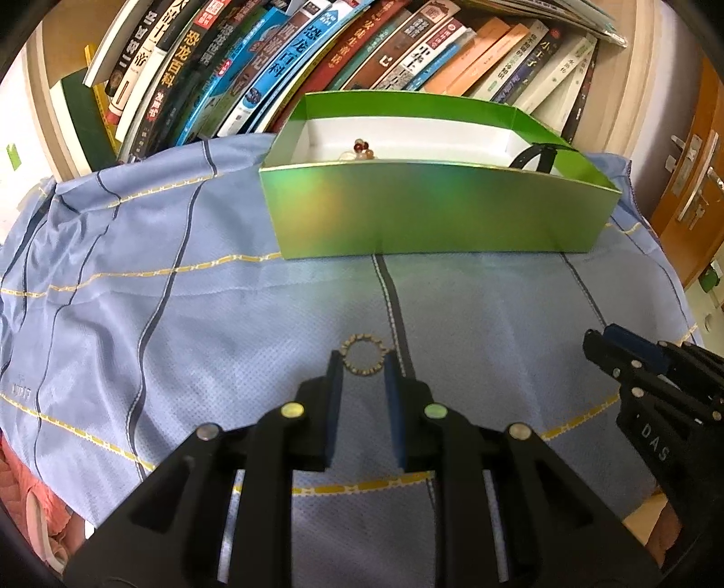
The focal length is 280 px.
[request] By how much does the camera's distance to the green box at (434, 212) exceed its distance to the surface at (223, 380)?
[reply] 0.029m.
[request] I need to know which is nearer the camera, the blue cloth at (203, 339) or the surface at (364, 145).
[reply] The blue cloth at (203, 339).
[request] Using depth, how far is the blue cloth at (203, 339) from the surface at (428, 368)?
[reply] 0.137m.
